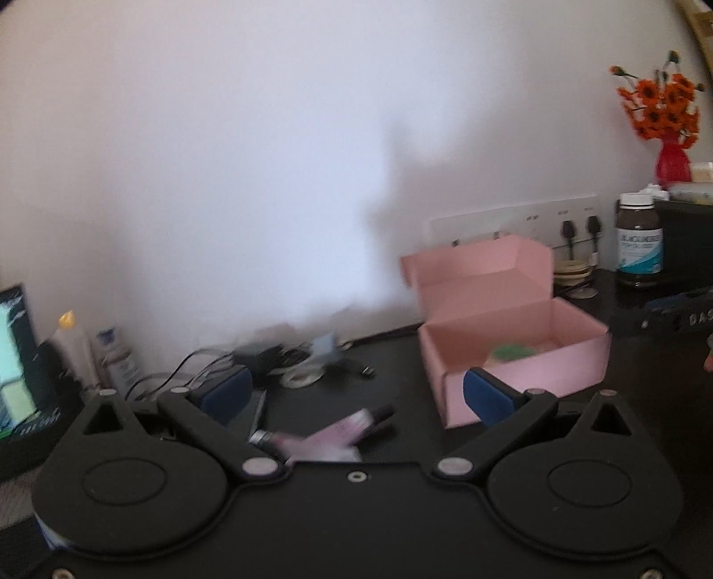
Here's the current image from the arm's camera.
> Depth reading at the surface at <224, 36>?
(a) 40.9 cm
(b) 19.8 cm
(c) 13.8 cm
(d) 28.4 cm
(a) 40.9 cm
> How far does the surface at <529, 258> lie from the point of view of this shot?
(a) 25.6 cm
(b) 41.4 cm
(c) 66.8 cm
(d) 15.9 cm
(b) 41.4 cm
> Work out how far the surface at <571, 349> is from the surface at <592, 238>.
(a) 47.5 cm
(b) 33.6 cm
(a) 47.5 cm
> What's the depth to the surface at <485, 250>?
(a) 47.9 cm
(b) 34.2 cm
(a) 47.9 cm
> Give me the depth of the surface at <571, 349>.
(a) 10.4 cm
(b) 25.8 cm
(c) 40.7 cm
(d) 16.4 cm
(b) 25.8 cm
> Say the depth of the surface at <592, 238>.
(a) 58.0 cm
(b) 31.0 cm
(a) 58.0 cm
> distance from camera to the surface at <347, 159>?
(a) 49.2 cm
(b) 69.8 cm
(a) 49.2 cm
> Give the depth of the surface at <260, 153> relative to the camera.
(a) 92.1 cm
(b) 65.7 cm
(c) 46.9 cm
(c) 46.9 cm
